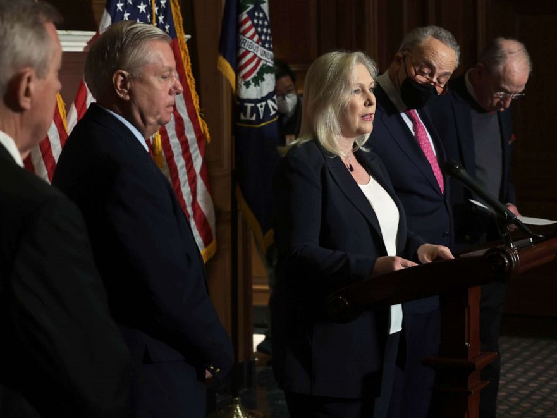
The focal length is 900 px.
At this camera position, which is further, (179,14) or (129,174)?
(179,14)

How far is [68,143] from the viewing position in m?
2.26

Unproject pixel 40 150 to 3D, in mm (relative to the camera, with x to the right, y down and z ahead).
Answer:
(-990, -242, 3726)

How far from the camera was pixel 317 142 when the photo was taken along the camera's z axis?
2814mm

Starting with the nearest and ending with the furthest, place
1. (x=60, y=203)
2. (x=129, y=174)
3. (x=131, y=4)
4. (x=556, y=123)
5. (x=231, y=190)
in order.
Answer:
1. (x=60, y=203)
2. (x=129, y=174)
3. (x=131, y=4)
4. (x=231, y=190)
5. (x=556, y=123)

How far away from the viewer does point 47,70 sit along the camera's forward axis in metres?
1.49

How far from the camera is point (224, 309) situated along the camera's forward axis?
4.97m

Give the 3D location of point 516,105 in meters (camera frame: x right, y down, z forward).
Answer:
(1.82, -0.79, 6.86)

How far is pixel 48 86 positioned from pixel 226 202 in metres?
3.43

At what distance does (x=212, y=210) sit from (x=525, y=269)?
240 cm

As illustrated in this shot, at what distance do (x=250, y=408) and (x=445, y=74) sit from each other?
2158mm

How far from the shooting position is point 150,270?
2.11 metres

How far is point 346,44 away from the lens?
7155mm

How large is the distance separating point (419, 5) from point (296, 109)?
167 centimetres

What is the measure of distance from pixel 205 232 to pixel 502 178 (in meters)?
1.49

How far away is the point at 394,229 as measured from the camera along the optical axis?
2887mm

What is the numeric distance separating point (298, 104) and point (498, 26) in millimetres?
1814

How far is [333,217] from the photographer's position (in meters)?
2.70

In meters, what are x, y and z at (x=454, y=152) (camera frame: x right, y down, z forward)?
(0.78, -0.25, 3.97)

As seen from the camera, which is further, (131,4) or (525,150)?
(525,150)

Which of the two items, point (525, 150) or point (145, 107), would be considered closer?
point (145, 107)

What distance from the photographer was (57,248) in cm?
137

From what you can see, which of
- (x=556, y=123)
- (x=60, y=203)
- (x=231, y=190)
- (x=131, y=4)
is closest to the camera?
(x=60, y=203)
